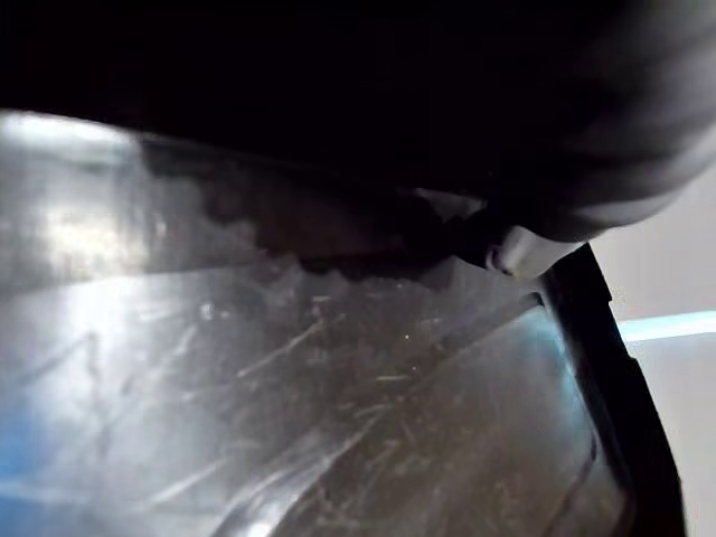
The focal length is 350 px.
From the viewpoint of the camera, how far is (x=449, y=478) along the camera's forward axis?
113 millimetres

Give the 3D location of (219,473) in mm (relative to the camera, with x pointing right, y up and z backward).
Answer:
(-30, -38, -71)

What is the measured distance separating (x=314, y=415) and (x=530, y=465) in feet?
0.355

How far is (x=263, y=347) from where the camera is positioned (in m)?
0.073

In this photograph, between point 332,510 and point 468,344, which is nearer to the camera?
point 332,510

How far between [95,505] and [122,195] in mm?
56

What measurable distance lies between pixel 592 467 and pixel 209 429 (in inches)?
6.88

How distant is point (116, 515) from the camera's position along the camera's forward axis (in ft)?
0.218

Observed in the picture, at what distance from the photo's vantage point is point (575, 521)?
15.0 centimetres

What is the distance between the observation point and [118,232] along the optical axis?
0.202 feet

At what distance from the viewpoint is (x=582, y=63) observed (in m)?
0.039

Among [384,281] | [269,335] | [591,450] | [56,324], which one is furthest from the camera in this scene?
[591,450]

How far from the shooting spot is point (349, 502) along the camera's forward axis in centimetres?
9.3

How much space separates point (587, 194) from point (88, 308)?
8.7 cm

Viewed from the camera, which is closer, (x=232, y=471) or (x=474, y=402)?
(x=232, y=471)

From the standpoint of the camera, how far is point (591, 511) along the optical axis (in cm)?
15.0

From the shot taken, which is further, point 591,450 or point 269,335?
point 591,450

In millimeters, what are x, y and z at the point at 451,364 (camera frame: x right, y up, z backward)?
(30, -26, -120)

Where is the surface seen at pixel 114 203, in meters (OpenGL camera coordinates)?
(-0.045, 0.015, -0.062)

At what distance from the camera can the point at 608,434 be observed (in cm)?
17.3

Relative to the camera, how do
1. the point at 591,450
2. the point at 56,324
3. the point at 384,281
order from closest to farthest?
the point at 56,324, the point at 384,281, the point at 591,450

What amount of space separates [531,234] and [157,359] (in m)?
0.083
